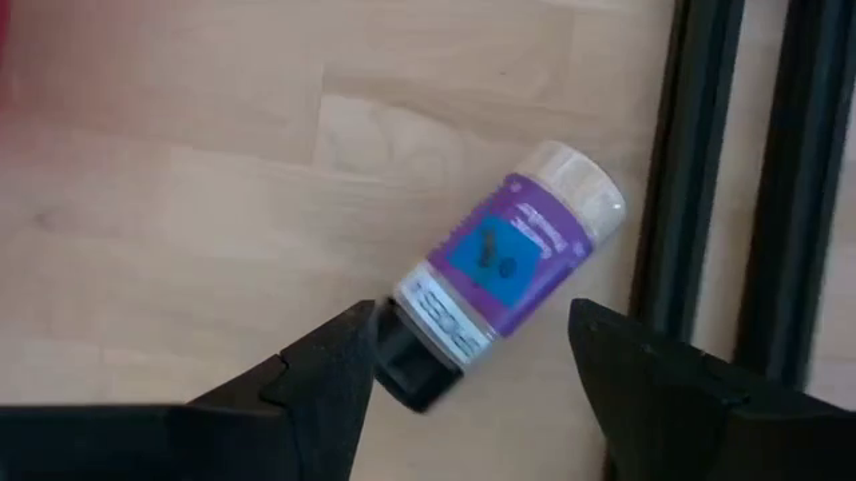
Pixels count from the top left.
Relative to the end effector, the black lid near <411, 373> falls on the left.
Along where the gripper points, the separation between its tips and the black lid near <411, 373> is 0.037 meters.
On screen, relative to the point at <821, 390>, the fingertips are higher.
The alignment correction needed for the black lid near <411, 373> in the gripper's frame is 0.018 meters to the left and 0.045 meters down.
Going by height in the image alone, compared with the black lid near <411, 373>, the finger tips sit higher.
